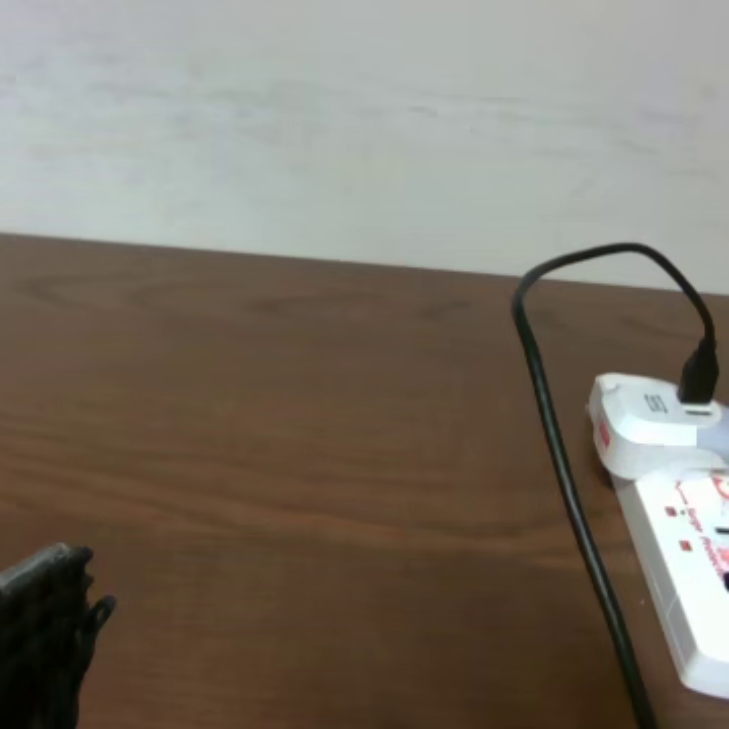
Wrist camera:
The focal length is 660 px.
Input: Tell me how far the end effector's fingertips are from the white adapter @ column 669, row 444. In inches, please. Tell me briefly.
Output: 10.7 inches away.
